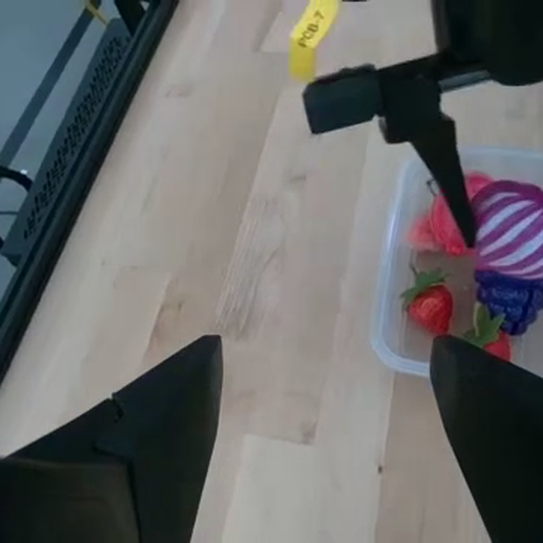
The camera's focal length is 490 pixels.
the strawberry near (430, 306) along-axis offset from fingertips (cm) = 20
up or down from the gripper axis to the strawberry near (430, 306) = down
